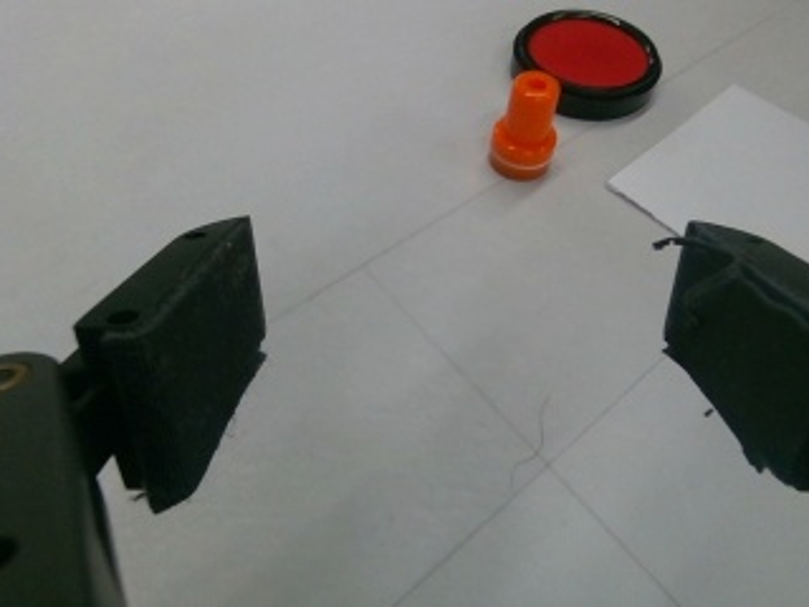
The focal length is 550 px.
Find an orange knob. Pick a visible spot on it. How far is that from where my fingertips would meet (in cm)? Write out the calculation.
Where the fingertips would meet: at (454, 279), depth ≈ 10.8 cm
Orange knob: at (524, 132), depth ≈ 20.9 cm
Ahead = object depth − fingertip depth = 20.9 − 10.8 = 10.1 cm
Right of the fingertips ≈ 3.1 cm
Down from the fingertips ≈ -6.0 cm
Total distance = √(ahead² + right² + down²) = √(10.1² + 3.1² + (-6.0)²) = 12.1 cm
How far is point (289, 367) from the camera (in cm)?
17.2
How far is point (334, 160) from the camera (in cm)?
22.4
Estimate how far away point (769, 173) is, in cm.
23.1
